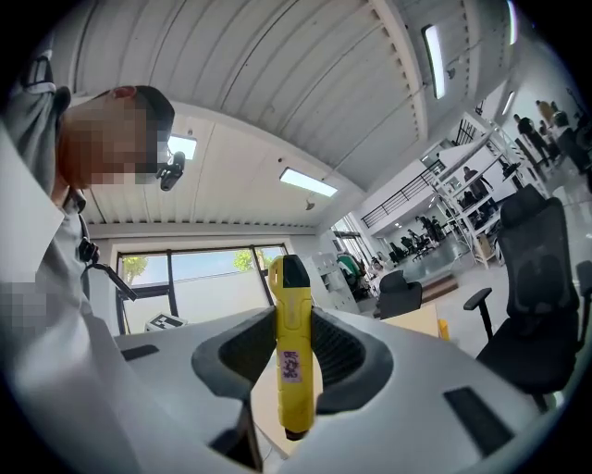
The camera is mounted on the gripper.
### Report the depth value at the point at (272, 164). [m]
I'd say 1.83 metres.

### From the camera, how far is the point at (217, 243) (m)?
I'd say 2.54 metres.

### How far does the point at (199, 181) lie from the point of view of this shot (m)?
The point at (199, 181) sits about 1.58 metres away.

### The point at (272, 164) is how far from the point at (388, 316) (m)?
That's roughly 2.24 metres.

### Give me the depth of the point at (231, 121). [m]
The depth is 0.99 metres.

### Compared with the point at (332, 154), is the point at (388, 316) closer to the camera?
yes

